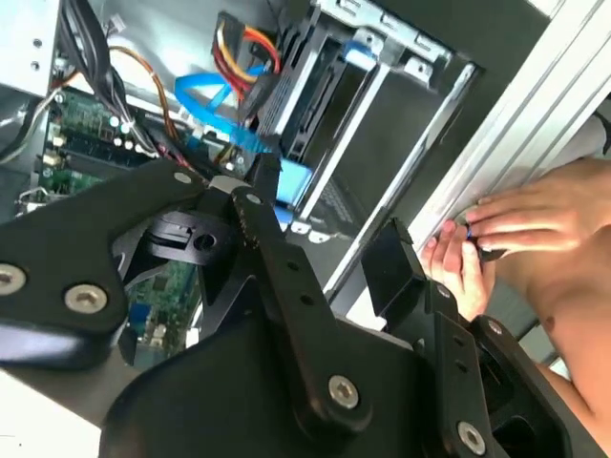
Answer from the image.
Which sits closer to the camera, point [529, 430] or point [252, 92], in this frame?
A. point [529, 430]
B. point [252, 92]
A. point [529, 430]
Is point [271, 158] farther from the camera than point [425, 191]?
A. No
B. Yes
A. No
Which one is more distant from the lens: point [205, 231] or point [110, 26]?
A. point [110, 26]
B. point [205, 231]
A. point [110, 26]
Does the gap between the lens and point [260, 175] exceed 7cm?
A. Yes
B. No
A. Yes
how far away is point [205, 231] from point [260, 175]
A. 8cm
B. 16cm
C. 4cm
C. 4cm
